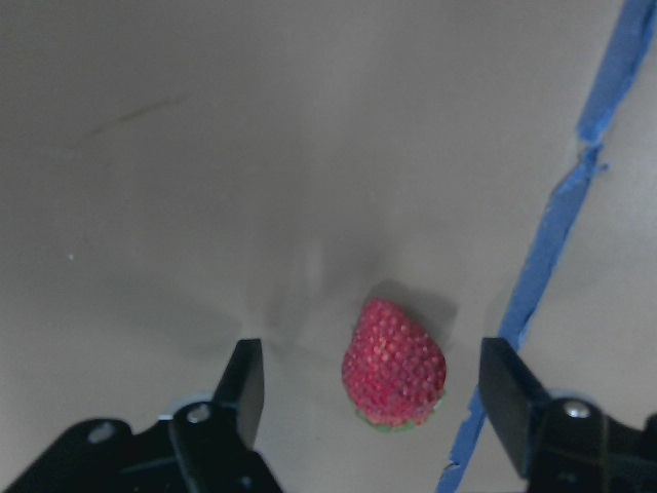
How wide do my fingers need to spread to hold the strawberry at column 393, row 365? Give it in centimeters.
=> 3.0cm.
